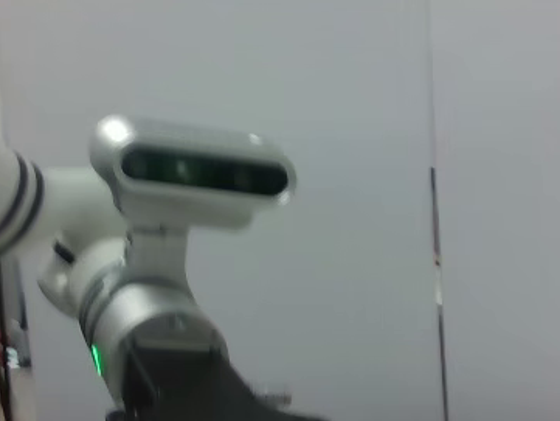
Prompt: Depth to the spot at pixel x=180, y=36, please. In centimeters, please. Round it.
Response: The depth is 85 cm.

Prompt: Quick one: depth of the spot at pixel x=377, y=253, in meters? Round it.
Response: 0.88 m or so.

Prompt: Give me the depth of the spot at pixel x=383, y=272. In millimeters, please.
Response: Around 881 mm.

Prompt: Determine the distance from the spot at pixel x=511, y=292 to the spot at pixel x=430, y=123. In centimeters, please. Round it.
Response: I'd say 18 cm.

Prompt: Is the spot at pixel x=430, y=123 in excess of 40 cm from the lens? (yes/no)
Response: yes

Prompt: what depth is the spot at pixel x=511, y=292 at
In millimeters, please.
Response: Roughly 888 mm.

